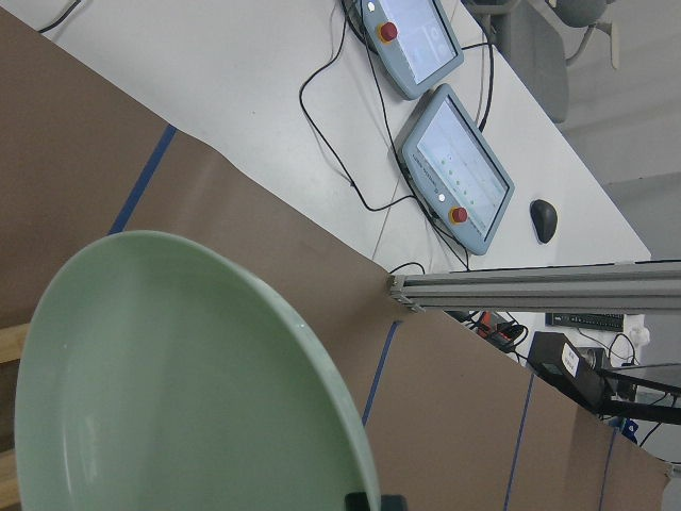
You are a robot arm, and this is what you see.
<question>Estimate how far from the lens pixel <457, 87> is. No need to be exact.</question>
<answer>about 1035 mm</answer>
<question>Estimate how far from the lens pixel <563, 353> is. No need to be exact.</question>
<answer>about 1118 mm</answer>
<question>Estimate how far from the lens pixel <260, 404> is. No need to be exact.</question>
<answer>about 208 mm</answer>
